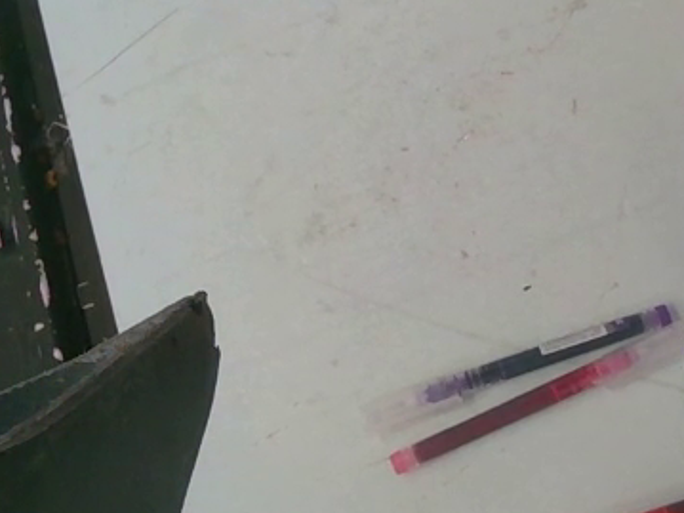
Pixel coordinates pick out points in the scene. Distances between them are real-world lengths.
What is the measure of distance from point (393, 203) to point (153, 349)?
27.9cm

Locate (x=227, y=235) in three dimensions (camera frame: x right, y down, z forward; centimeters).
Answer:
(-5.4, -1.1, 41.1)

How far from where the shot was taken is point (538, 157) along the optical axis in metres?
0.381

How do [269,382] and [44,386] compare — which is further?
[269,382]

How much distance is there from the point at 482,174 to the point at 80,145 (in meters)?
0.209

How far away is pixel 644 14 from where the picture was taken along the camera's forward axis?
1.264 ft

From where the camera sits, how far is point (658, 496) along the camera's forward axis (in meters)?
0.333

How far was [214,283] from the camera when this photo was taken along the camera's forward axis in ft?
1.334

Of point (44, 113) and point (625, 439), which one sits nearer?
point (625, 439)

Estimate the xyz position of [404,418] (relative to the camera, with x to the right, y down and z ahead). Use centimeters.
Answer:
(2.9, 7.1, 36.7)

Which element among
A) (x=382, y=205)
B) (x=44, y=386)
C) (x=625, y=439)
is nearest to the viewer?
(x=44, y=386)

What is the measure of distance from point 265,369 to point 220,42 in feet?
0.568

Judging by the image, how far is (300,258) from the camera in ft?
1.307

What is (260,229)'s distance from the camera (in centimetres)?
40.7

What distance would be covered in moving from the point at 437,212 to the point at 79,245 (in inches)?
7.15

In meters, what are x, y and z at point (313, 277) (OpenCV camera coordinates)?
(-0.012, 0.010, 0.395)

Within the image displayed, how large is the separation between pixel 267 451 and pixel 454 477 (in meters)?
0.085

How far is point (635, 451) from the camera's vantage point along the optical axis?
1.113 feet

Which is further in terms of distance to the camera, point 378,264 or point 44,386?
point 378,264

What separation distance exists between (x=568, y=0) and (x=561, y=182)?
0.317ft

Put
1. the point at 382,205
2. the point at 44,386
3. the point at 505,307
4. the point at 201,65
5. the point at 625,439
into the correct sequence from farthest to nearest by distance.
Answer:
the point at 201,65 → the point at 382,205 → the point at 505,307 → the point at 625,439 → the point at 44,386

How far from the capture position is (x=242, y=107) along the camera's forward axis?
426mm

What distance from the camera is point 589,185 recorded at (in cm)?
37.2
